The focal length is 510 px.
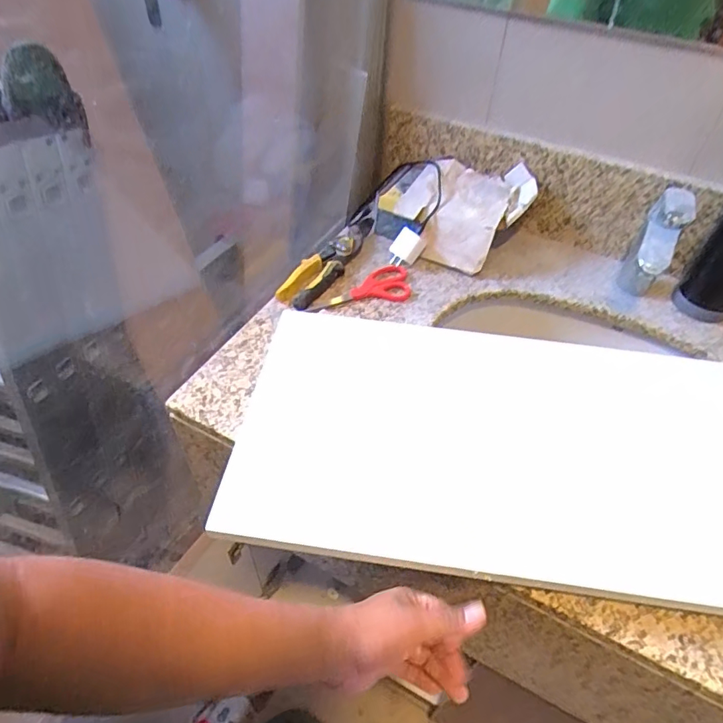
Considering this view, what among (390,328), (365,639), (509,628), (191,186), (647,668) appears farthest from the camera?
(191,186)

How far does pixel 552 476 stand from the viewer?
2.049ft

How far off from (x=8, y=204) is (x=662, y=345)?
3.066 ft

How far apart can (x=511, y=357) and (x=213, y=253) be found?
87.0 centimetres

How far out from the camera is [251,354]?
0.681 metres

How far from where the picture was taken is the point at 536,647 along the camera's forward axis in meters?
0.560

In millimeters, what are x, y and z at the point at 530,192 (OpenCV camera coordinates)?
(265, -266, 807)

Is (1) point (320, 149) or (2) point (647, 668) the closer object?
(2) point (647, 668)

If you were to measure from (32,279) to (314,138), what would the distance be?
1.633 feet

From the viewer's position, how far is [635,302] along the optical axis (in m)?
0.763

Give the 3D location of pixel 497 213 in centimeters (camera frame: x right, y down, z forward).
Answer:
(20.6, -22.4, 77.7)

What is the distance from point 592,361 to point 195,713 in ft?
3.764

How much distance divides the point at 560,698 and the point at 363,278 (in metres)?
0.606

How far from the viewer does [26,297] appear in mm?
787

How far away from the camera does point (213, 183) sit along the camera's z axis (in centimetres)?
103.5

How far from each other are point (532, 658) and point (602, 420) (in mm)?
287

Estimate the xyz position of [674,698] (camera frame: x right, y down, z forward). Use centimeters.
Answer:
(29.3, 31.6, 48.2)

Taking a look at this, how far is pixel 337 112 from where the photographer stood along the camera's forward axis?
2.925 feet

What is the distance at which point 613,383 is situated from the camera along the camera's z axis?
617 mm

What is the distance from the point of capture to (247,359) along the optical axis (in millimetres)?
675

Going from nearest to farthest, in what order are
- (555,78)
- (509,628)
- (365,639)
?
(365,639) → (509,628) → (555,78)

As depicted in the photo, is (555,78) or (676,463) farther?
(555,78)
